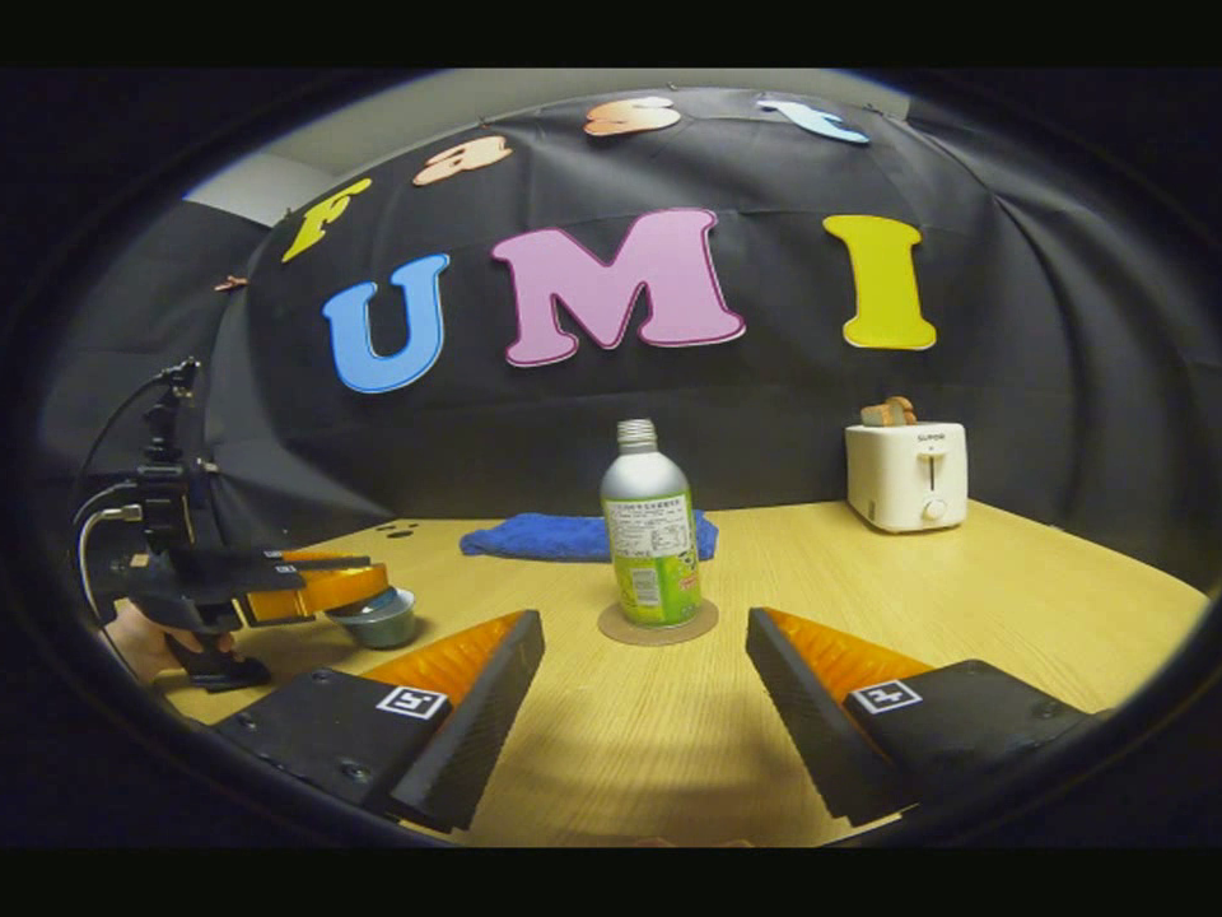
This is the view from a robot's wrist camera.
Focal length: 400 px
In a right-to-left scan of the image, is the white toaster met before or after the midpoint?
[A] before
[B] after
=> [A]
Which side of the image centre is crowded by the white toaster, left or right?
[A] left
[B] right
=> [B]
